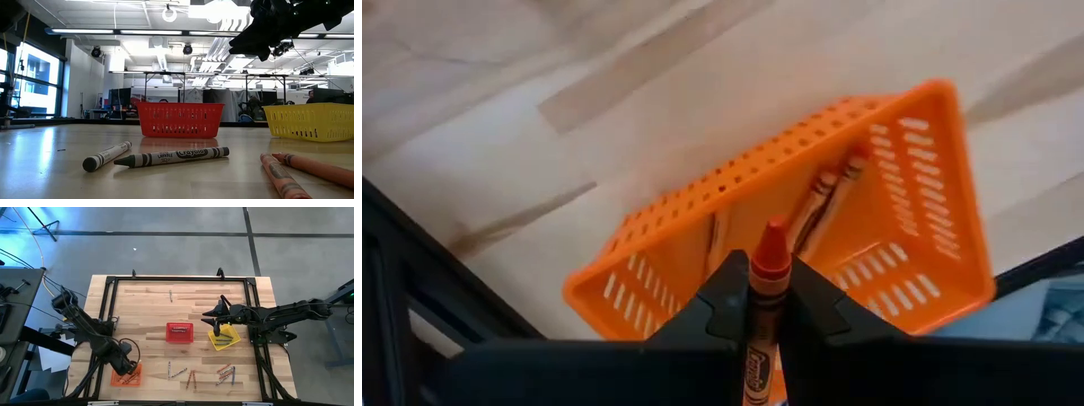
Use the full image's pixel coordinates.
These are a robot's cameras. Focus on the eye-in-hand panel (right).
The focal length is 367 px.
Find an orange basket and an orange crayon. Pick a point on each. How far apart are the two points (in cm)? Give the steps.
Orange basket: at (926, 203), depth ≈ 16.4 cm
Orange crayon: at (765, 298), depth ≈ 8.0 cm
Offset across the image ≈ 8.5 cm
Depth offset = 16.4 − 8.0 = 8.4 cm
Straight-line distance = √(offset across the image² + depth offset²) = √(8.5² + 8.4²) = 12.0 cm
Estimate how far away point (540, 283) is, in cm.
20.2
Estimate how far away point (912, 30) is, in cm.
16.5
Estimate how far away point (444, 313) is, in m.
0.18
